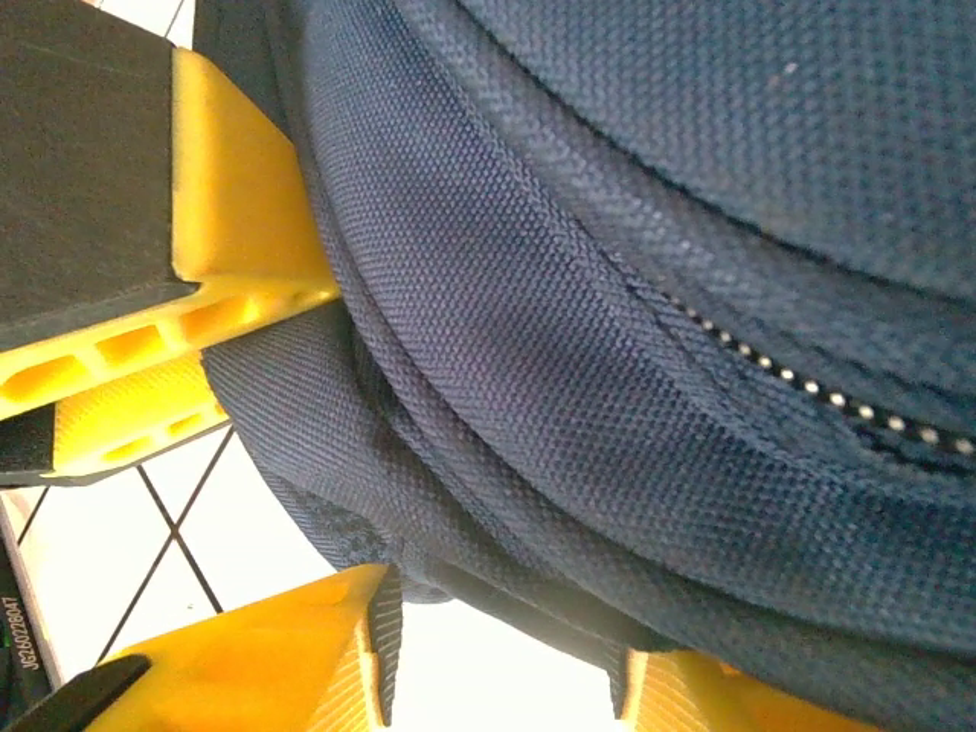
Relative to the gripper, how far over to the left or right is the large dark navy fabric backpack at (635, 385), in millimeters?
12 mm to the right
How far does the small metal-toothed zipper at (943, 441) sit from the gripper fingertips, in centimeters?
~6.5 cm
